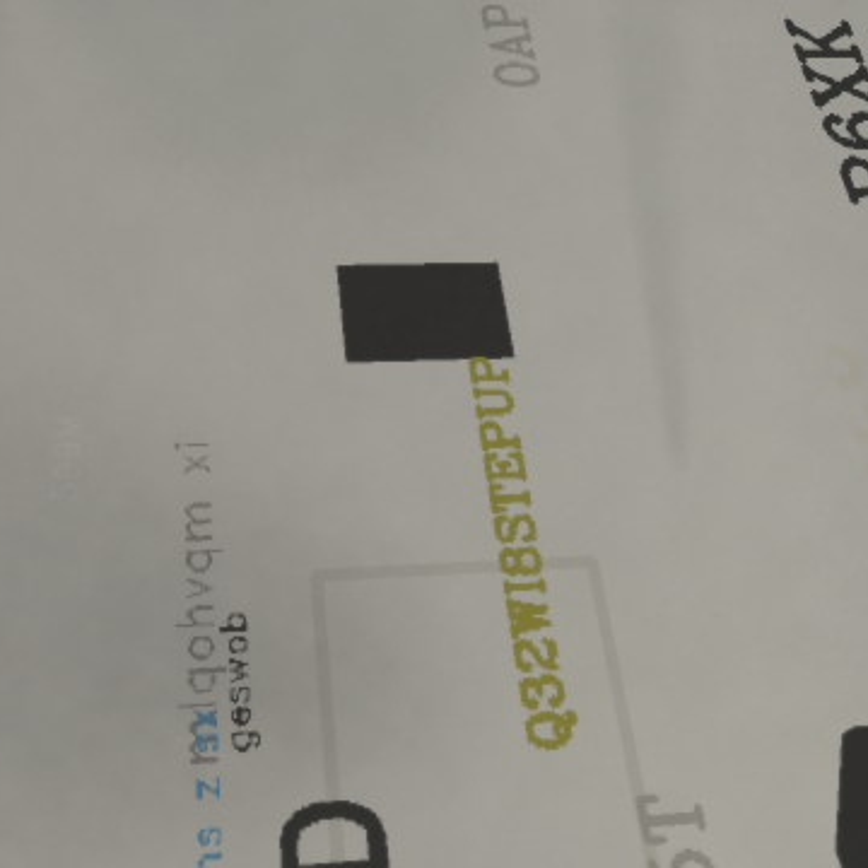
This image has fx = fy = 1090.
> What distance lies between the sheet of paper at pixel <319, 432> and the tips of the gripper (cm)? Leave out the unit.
5.9
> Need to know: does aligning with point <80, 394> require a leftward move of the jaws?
Yes
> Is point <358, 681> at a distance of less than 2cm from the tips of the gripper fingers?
No
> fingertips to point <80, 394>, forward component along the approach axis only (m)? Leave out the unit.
0.055
